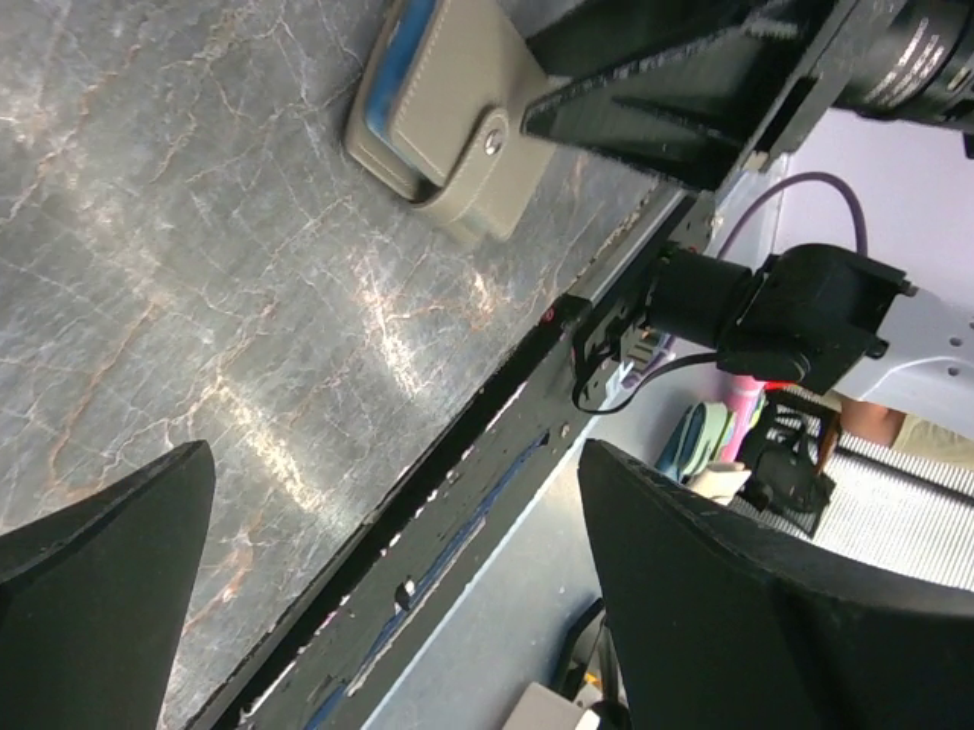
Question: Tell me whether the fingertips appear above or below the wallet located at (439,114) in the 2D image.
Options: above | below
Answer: below

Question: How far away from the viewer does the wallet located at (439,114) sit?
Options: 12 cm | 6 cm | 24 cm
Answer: 24 cm

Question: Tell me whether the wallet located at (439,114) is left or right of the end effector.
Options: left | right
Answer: right

